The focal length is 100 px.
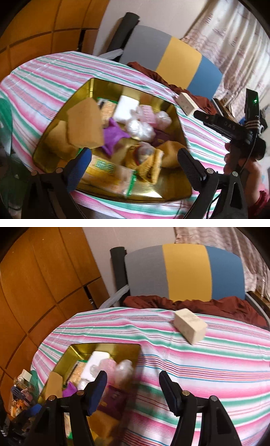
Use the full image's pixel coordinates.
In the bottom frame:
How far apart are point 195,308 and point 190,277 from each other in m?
0.506

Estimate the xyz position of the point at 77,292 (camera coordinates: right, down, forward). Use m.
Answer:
(-0.592, -0.562, 0.903)

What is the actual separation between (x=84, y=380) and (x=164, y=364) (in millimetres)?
192

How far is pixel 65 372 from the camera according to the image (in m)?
0.307

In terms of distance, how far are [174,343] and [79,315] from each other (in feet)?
2.230

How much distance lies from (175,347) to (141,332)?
119 mm

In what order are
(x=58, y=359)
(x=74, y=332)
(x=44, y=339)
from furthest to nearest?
(x=44, y=339), (x=74, y=332), (x=58, y=359)

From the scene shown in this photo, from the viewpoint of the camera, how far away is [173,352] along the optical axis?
248 mm

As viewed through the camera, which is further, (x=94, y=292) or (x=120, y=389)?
(x=94, y=292)

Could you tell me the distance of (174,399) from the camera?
6.7 cm

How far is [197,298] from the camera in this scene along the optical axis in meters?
0.676

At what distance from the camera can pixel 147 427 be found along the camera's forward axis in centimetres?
14.6

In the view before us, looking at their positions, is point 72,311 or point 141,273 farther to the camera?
point 72,311

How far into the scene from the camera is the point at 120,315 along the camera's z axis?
44.2 cm

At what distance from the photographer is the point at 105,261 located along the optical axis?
976mm

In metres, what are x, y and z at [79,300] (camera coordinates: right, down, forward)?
(-0.579, -0.480, 0.943)

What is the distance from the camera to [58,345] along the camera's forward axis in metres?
0.469
